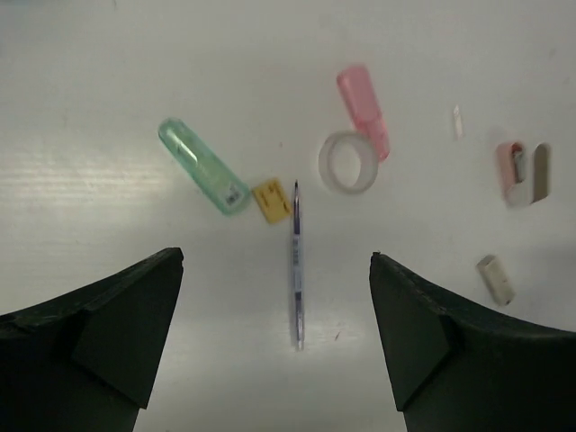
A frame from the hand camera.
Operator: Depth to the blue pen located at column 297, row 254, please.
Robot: 30.3 cm
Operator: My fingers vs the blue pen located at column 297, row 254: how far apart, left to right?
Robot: 1.3 cm to the right
